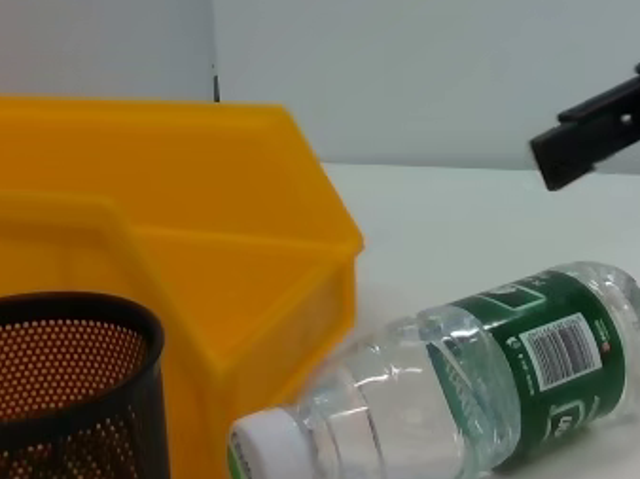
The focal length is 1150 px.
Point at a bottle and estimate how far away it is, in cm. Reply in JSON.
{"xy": [466, 387], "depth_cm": 40.8}
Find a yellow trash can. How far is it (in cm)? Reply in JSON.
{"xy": [201, 212], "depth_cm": 53.4}
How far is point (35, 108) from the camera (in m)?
0.556
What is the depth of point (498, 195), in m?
0.760
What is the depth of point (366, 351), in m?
0.419
